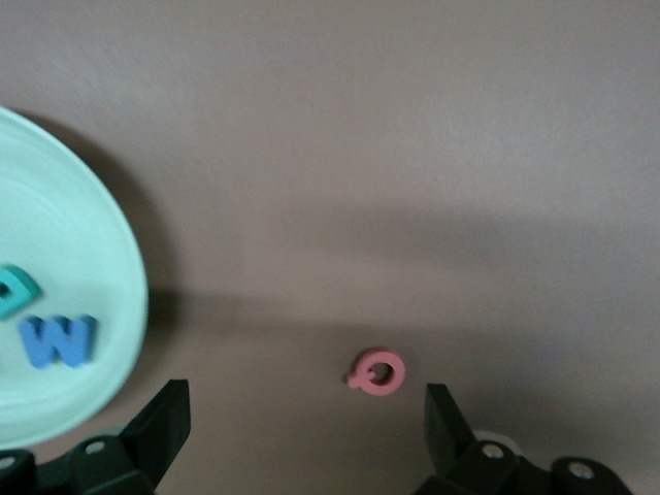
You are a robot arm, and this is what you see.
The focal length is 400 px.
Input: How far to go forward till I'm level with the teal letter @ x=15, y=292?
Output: around 6.4 cm
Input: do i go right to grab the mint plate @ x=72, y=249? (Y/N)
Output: N
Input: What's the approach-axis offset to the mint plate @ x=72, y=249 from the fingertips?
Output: around 7.2 cm
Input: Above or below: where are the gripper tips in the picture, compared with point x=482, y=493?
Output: above
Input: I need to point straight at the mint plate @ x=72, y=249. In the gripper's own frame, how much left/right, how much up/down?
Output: 14.1 cm to the left, then 5.8 cm up
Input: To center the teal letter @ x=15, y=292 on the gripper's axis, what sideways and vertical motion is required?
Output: 17.1 cm to the left, then 3.4 cm up
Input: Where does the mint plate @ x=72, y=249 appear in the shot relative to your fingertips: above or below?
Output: above
